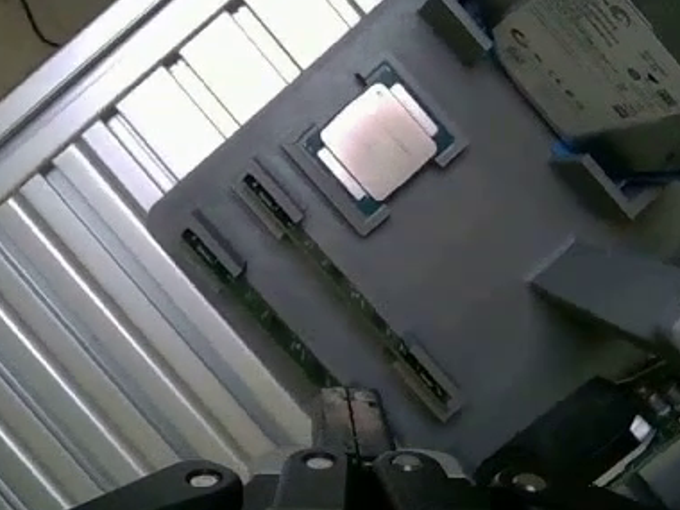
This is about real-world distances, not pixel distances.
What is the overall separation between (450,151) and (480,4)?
65 mm

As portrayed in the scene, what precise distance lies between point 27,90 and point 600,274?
265mm

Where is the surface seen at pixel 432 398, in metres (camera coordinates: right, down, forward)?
(0.040, 0.063, 0.319)

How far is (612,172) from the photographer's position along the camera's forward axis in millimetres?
312

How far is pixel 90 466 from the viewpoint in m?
0.341

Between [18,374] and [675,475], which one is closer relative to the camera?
[18,374]

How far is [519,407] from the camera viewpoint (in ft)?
1.134

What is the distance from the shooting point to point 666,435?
10.74 inches

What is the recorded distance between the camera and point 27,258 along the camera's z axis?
32.9 cm

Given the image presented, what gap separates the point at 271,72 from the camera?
326mm

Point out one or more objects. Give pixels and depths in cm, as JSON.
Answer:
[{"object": "ram", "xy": [348, 294], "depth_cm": 33.3}, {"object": "grey holder", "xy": [505, 219], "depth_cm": 33.6}, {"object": "processor chip", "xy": [383, 142], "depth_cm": 31.4}]

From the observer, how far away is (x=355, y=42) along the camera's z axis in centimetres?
32.2

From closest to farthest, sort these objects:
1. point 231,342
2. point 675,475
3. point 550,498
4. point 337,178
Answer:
1. point 550,498
2. point 337,178
3. point 231,342
4. point 675,475

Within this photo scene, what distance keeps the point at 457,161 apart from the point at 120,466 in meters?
0.218

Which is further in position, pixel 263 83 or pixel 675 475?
pixel 675 475

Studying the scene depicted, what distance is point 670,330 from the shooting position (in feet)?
0.682

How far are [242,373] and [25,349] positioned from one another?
105 millimetres

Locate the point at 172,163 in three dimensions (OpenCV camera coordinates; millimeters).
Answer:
(-79, -43, 327)
